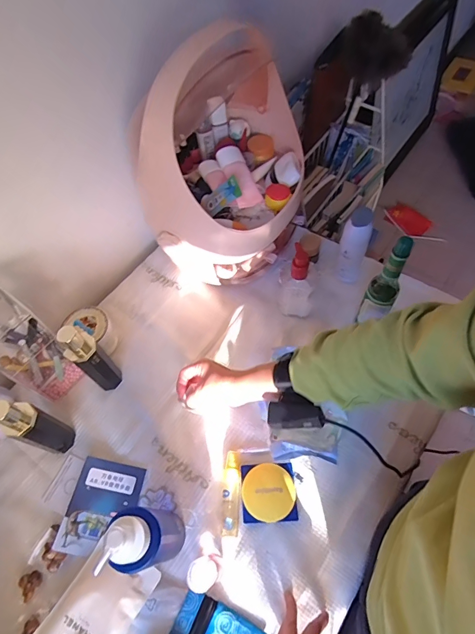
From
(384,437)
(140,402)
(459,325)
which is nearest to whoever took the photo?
(459,325)

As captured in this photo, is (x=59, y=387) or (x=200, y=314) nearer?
(x=59, y=387)

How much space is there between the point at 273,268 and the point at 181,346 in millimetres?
239

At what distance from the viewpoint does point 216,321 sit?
73.2cm

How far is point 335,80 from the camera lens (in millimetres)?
1101

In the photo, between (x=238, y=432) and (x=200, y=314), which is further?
(x=200, y=314)

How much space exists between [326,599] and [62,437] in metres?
0.453

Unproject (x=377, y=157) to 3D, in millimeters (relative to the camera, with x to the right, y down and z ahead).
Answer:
(461, -525, 1236)

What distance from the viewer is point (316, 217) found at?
3.723 ft

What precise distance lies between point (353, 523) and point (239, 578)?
0.179 metres

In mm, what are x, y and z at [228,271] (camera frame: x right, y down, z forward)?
(-17, -84, 690)

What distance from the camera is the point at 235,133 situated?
724mm

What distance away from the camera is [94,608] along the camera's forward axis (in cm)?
48.9

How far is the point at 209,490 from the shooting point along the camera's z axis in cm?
58.4

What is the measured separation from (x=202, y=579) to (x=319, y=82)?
126.8cm

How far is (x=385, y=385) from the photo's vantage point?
1.363ft

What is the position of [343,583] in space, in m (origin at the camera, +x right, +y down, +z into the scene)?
(0.145, 0.361, 0.511)

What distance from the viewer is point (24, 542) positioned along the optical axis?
0.569 m

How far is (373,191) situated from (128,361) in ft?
3.442

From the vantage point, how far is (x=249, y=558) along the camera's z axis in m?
0.534

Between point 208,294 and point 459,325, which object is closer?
point 459,325

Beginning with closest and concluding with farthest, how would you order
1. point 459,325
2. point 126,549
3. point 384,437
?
1. point 459,325
2. point 126,549
3. point 384,437

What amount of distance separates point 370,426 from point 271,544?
235 millimetres
